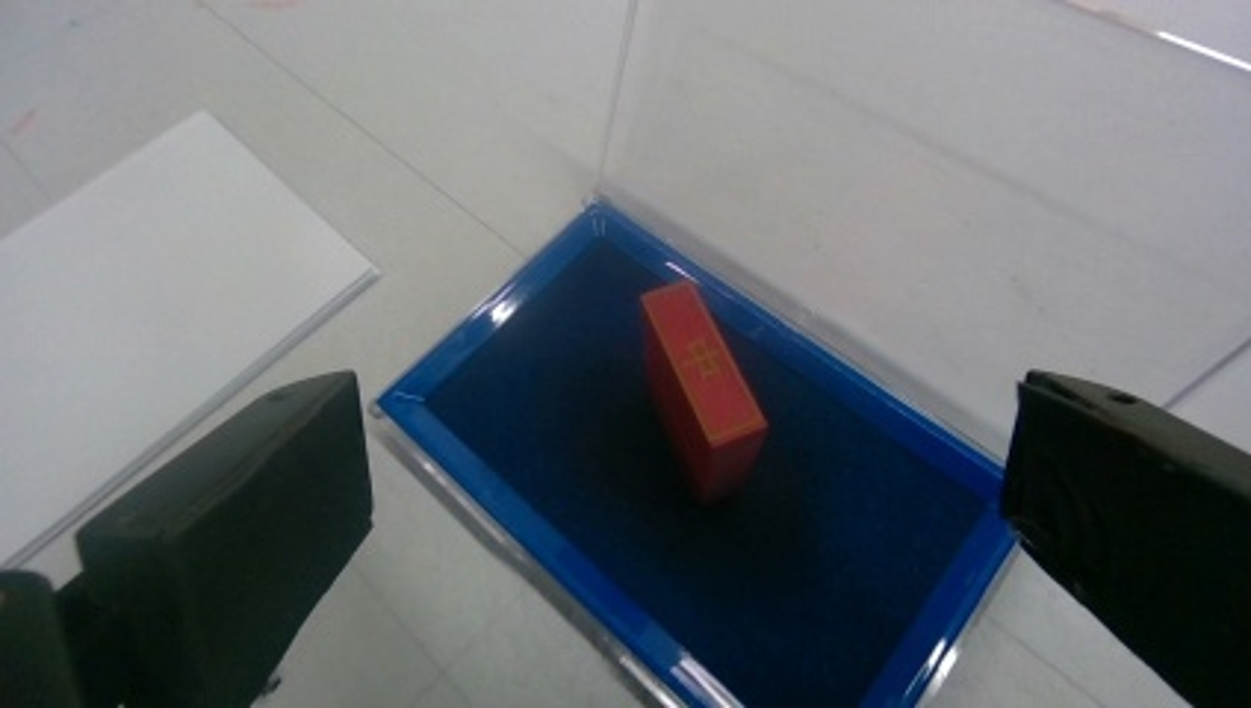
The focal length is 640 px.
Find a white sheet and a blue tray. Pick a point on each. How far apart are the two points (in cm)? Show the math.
White sheet: pixel (175, 272), depth ≈ 19.9 cm
Blue tray: pixel (801, 588), depth ≈ 13.2 cm
Offset across the image ≈ 19.2 cm
Depth offset = 19.9 − 13.2 = 6.7 cm
Total distance = √(offset across the image² + depth offset²) = √(19.2² + 6.7²) = 20.3 cm
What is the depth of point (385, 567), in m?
0.155
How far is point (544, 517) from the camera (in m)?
0.142
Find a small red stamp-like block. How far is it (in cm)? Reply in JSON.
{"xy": [700, 393], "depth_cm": 10.9}
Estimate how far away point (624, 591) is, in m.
0.134
